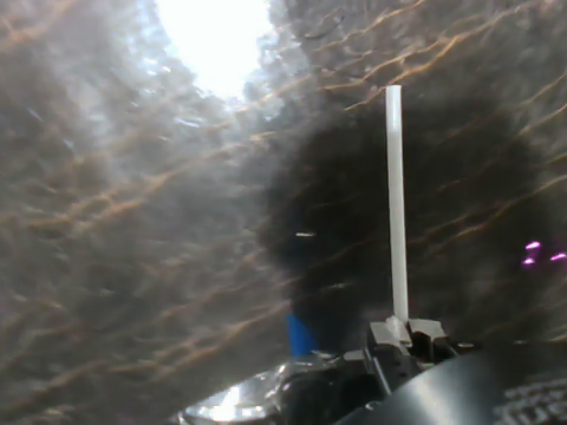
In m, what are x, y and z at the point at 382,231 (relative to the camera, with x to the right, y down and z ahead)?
(0.085, 0.017, 0.459)

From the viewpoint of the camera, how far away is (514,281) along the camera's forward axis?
47.9 centimetres

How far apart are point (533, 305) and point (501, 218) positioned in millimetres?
93

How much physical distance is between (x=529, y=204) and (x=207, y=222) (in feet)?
0.919

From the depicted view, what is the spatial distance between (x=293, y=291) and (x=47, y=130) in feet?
0.769

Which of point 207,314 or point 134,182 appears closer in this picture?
point 134,182

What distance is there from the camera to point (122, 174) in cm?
43.4

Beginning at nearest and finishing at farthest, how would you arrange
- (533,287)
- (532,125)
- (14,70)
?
1. (14,70)
2. (532,125)
3. (533,287)

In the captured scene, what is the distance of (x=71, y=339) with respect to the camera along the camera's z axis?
0.464 metres

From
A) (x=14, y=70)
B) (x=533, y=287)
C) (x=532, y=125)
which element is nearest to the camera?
(x=14, y=70)

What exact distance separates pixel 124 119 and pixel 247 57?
0.107m

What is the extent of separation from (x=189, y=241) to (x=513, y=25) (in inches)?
12.42

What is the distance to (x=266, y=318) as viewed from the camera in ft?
1.546

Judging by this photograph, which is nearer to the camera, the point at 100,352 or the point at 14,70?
the point at 14,70

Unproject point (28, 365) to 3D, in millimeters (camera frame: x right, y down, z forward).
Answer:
(-216, 130, 467)

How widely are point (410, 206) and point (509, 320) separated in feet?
0.494

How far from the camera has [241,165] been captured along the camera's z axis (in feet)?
1.435

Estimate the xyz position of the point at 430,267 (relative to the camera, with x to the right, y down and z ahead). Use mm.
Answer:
(131, 49, 470)

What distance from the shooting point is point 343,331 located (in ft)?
1.574

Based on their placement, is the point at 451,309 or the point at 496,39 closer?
the point at 496,39

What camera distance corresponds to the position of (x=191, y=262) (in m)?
0.454

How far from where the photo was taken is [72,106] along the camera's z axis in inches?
16.52

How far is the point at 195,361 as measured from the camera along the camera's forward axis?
47.7cm
